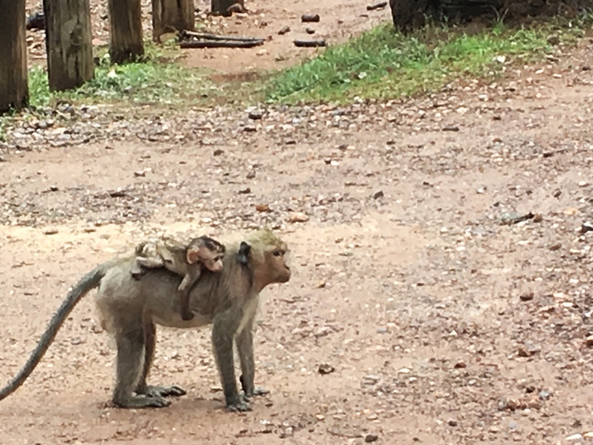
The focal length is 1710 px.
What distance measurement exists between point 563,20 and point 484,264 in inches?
163

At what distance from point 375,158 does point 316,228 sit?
1.19m

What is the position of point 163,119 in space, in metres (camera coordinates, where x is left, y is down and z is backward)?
(0.80, -0.62, -10.28)

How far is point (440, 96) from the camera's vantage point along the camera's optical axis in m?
9.77

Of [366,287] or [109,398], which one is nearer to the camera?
[109,398]

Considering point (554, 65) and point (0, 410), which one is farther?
point (554, 65)

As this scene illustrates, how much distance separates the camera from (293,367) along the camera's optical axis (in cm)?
605

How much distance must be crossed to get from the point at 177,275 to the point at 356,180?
3038mm

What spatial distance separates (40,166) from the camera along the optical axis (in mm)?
9226

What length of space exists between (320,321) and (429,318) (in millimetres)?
426

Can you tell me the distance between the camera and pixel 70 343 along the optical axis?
253 inches

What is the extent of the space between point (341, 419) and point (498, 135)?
3795 millimetres

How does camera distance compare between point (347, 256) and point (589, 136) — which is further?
point (589, 136)

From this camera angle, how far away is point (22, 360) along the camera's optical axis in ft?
20.5

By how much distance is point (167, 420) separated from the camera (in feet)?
18.1

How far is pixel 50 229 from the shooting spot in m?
7.98

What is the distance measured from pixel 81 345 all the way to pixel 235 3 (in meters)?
7.79

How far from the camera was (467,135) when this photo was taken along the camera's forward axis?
9014 mm

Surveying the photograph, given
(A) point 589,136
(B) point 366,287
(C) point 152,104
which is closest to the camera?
(B) point 366,287

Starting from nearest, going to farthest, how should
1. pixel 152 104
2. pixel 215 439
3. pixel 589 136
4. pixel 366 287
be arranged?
pixel 215 439, pixel 366 287, pixel 589 136, pixel 152 104

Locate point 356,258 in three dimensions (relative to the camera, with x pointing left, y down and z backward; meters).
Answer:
(-0.25, 0.15, -7.22)

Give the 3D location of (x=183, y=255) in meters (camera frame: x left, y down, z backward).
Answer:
(0.36, 0.10, -5.47)

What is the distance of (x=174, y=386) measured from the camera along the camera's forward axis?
585cm
